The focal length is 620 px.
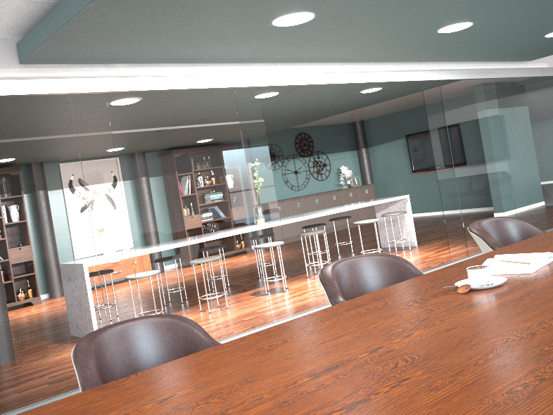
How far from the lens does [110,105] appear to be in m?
4.00

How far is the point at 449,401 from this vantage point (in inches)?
40.2

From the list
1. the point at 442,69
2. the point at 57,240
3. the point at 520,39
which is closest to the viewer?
the point at 57,240

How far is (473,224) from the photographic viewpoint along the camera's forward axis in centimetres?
304

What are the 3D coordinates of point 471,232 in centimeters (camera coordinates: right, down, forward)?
(92, 12, 299)

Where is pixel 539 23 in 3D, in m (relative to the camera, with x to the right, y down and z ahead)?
(2.10, -1.47, 4.97)

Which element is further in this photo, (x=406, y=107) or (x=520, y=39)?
(x=406, y=107)

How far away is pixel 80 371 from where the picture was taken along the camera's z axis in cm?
168

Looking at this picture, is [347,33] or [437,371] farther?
[347,33]

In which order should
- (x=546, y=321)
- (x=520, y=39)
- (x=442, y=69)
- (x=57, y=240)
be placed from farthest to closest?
(x=442, y=69) → (x=520, y=39) → (x=57, y=240) → (x=546, y=321)

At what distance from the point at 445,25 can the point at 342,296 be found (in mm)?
2870

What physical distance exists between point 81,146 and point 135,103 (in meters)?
0.49

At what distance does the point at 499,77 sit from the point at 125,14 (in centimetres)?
509

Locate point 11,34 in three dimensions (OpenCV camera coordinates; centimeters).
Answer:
(-151, -98, 349)

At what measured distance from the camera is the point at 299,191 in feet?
41.7

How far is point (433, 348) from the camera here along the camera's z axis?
4.32 ft

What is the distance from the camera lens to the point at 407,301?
181 centimetres

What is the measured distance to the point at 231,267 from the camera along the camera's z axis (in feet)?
14.8

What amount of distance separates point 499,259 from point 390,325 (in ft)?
2.23

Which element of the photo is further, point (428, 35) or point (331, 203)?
point (331, 203)

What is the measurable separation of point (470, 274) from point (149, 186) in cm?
272

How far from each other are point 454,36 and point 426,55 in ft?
2.31

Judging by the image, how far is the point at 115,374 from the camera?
181 centimetres
